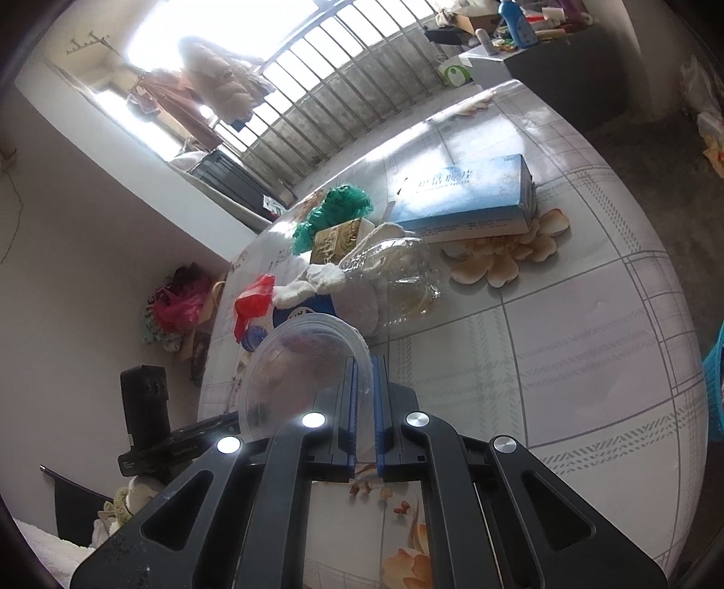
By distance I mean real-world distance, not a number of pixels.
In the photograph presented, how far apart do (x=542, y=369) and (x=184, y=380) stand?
1.698 meters

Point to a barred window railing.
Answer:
(316, 113)

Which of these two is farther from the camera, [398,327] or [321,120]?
[321,120]

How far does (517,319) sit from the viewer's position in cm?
17.5

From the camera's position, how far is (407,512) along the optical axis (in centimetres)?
15.2

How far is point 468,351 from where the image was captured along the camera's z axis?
7.46 inches

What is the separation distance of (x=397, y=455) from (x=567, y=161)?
0.288m

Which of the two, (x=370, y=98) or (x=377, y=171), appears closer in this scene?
(x=377, y=171)

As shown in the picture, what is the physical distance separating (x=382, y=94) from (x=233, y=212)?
4.946 feet

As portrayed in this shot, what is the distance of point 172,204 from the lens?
43.04 inches

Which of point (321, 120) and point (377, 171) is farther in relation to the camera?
point (321, 120)

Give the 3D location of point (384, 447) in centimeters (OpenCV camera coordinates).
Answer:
(0.4, 4.2, 7.1)

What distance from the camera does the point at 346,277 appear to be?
19.9cm

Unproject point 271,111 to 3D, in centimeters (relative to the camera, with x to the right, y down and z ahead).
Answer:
(-84.9, -161.3, 188.9)

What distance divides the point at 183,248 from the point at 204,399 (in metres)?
1.109

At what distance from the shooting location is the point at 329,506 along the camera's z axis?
0.617 feet

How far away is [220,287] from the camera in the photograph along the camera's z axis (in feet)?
3.886

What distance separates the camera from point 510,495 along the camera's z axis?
0.047 m
